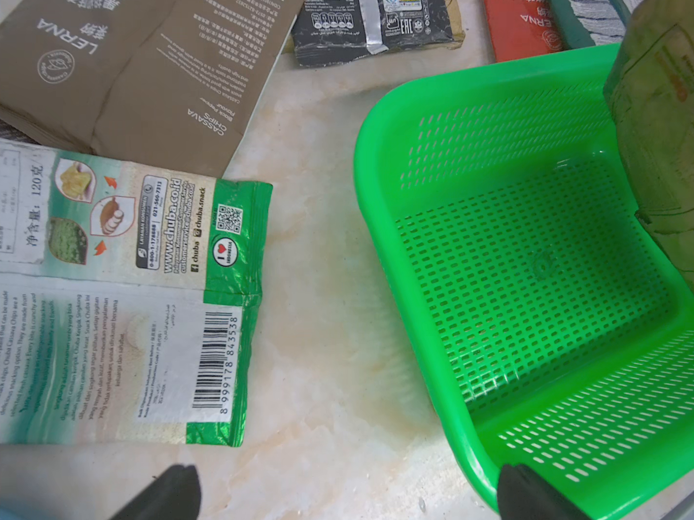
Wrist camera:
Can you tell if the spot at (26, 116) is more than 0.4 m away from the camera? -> no
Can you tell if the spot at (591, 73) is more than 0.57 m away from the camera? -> no
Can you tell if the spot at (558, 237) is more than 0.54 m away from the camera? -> no
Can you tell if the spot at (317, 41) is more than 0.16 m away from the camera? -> yes
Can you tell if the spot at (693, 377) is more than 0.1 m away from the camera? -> yes
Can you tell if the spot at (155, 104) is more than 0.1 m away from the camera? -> yes
